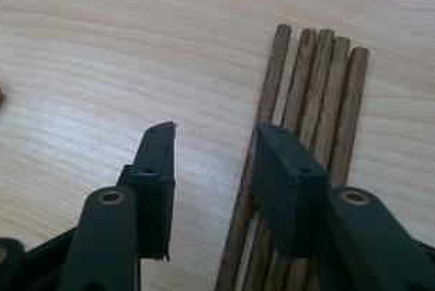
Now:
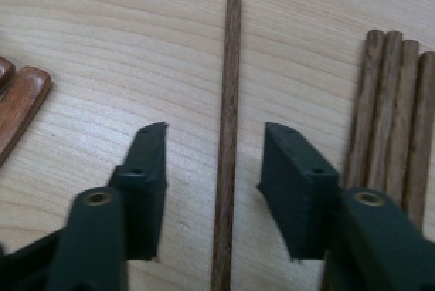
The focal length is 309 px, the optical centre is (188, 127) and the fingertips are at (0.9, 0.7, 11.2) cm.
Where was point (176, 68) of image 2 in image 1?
[118, 76]
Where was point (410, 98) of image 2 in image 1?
[336, 94]
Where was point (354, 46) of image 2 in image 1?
[290, 45]
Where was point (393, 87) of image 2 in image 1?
[321, 83]
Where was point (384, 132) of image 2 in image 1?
[309, 128]
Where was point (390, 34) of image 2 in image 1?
[322, 32]
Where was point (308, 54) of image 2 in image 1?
[245, 56]
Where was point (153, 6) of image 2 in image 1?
[101, 17]
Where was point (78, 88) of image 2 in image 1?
[27, 99]
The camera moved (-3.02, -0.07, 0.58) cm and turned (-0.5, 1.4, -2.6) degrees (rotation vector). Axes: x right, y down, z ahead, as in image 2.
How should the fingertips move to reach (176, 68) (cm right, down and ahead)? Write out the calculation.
In image 1: (118, 76)
Lens distortion: small
Corrected for the turn = (118, 76) rotated by (0.5, -1.4, 2.6) degrees = (112, 70)
Disparity in x = 112 − 176 = -64 px
Pixels from centre = 112 − 188 = -76 px
Depth = (focal length × move right − pixels from centre × move ahead) ÷ disparity = (309 × (-3.02) − (-76) × 0.58) ÷ (-64) = (-933.18 − (-44.08)) ÷ (-64) = -889.1 ÷ (-64) = 13.9 cm
Right of the camera = (x − centre x) × depth ÷ focal length = (176 − 188) × 13.9 ÷ 309 = -0.5 cm
Down from the camera = (y − centre y) × depth ÷ focal length = (68 − 127) × 13.9 ÷ 309 = -2.7 cm
Offset = (right, down, depth) − fingertips = (-0.5, -2.7, 13.9) − (0.9, 0.7, 11.2) = (-1.4, -3.4, 2.7) cm
Between the fingers? no
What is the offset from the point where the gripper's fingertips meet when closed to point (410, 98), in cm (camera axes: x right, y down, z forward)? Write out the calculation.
In image 1: (336, 94)
Lens distortion: small
Corrected for the turn = (336, 94) rotated by (0.5, -1.4, 2.6) degrees = (328, 98)
Disparity in x = 328 − 410 = -82 px
Pixels from centre = 328 − 188 = 140 px
Depth = (focal length × move right − pixels from centre × move ahead) ÷ disparity = (309 × (-3.02) − 140 × 0.58) ÷ (-82) = (-933.18 − 81.2) ÷ (-82) = -1014.38 ÷ (-82) = 12.4 cm
Right of the camera = (x − centre x) × depth ÷ focal length = (410 − 188) × 12.4 ÷ 309 = 8.9 cm
Down from the camera = (y − centre y) × depth ÷ focal length = (98 − 127) × 12.4 ÷ 309 = -1.2 cm
Offset = (right, down, depth) − fingertips = (8.9, -1.2, 12.4) − (0.9, 0.7, 11.2) = (8.0, -1.9, 1.2) cm
Between the fingers? no
